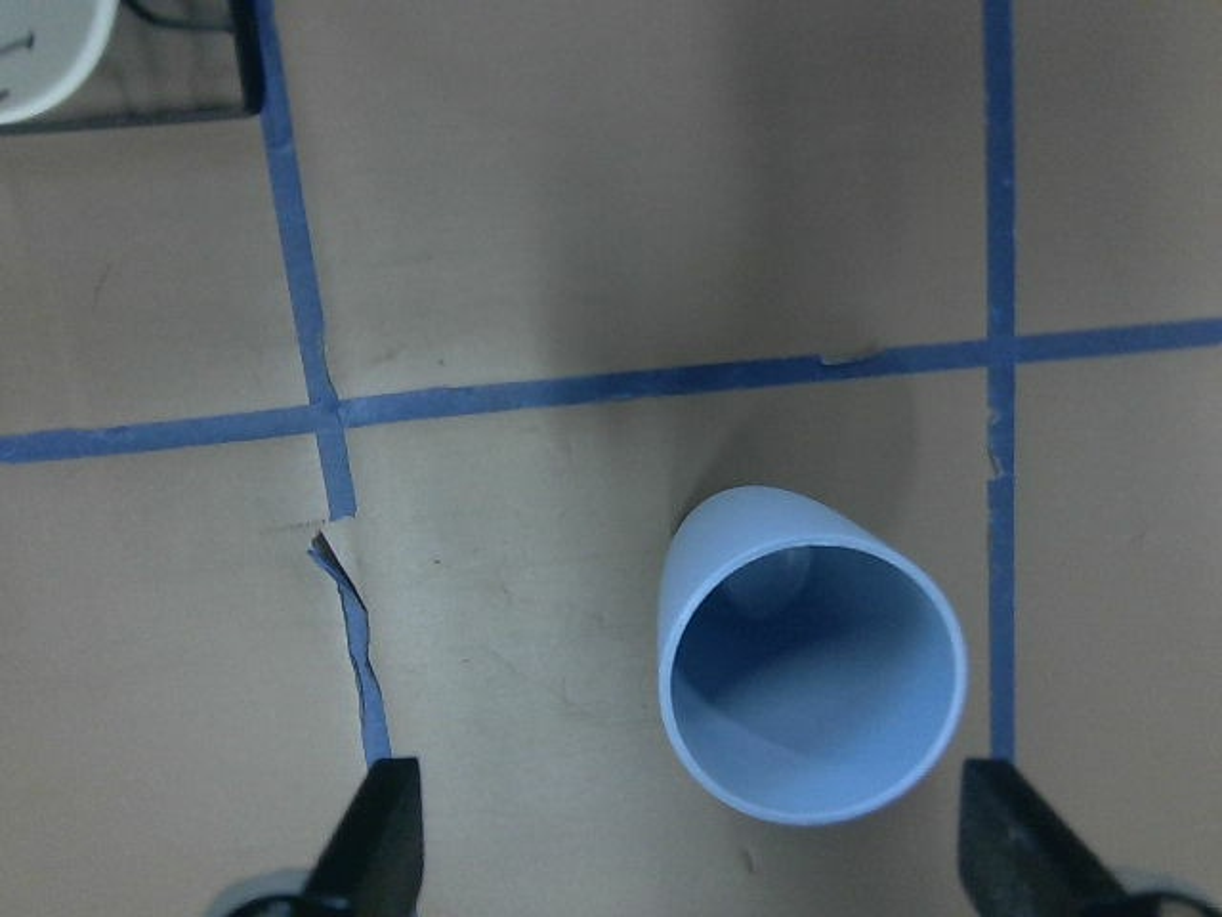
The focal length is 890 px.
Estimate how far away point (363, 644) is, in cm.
32.9
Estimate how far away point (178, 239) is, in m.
0.298
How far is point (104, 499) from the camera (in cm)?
31.5
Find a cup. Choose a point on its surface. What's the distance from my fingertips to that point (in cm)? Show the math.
Where the fingertips would meet: pixel (684, 779), depth ≈ 16.0 cm
Cup: pixel (812, 658), depth ≈ 29.7 cm
Ahead = object depth - fingertip depth = 29.7 - 16.0 = 13.7 cm
Right of the fingertips ≈ 5.3 cm
Down from the fingertips ≈ 0.8 cm
Total distance = sqrt(ahead^2 + right^2 + down^2) = sqrt(13.7^2 + 5.3^2 + 0.8^2) = 14.7 cm
